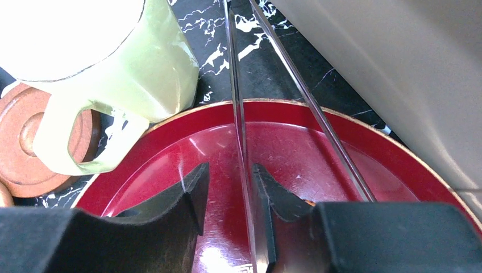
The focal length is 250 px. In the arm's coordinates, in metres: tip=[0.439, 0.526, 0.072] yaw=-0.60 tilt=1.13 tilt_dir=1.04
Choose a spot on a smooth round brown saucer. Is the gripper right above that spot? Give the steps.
Smooth round brown saucer: pixel (27, 177)
Where the gripper would land: (239, 175)
Offset right in the picture ≈ -0.182 m
Offset up in the picture ≈ 0.003 m
Picture right, in the arm's axes = (cos(yaw), sin(yaw)) = (cos(-0.60), sin(-0.60)) = (0.825, -0.565)
Picture up, in the arm's axes = (-sin(yaw), cos(yaw)) = (0.565, 0.825)
Move = offset right × picture right + offset up × picture up = -0.182 × (0.825, -0.565) + 0.003 × (0.565, 0.825) = (-0.148, 0.105) m
Goal = tip + move = (0.439, 0.526) + (-0.148, 0.105) = (0.291, 0.631) m
Length of the move = √((-0.148)² + 0.105²) = 0.181 m
Lined up (within 0.02 m)? 0.181 ≥ 0.02, so no
